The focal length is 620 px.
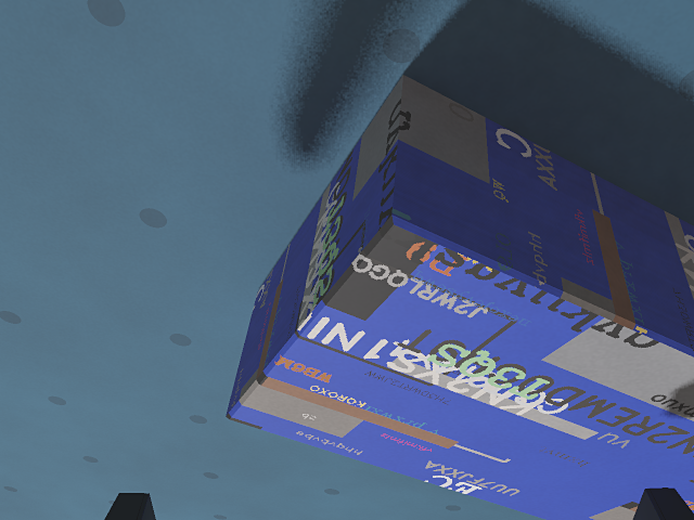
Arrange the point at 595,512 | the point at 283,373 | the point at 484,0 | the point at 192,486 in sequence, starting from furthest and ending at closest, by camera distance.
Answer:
the point at 192,486
the point at 595,512
the point at 283,373
the point at 484,0

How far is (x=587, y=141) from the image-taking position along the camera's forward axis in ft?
0.38

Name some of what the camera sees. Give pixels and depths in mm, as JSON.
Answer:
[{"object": "box", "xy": [482, 321], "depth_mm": 100}]

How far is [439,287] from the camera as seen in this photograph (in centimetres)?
9.4

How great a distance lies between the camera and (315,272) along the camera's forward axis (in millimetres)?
112

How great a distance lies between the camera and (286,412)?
0.13 m

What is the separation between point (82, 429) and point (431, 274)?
0.633 ft

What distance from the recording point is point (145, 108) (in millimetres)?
120

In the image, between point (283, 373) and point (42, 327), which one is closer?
point (283, 373)

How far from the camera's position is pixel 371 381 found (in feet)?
0.38

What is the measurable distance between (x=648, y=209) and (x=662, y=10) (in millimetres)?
40

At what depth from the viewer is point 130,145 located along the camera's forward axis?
0.419ft

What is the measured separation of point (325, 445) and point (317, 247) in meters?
0.05

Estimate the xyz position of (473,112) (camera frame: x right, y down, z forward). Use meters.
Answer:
(0.023, -0.027, 0.112)

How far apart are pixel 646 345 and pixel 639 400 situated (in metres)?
0.02

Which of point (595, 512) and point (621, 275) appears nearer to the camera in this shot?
point (621, 275)

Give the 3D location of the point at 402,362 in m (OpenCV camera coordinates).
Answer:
(0.010, 0.018, 0.111)

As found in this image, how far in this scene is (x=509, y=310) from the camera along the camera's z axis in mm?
97
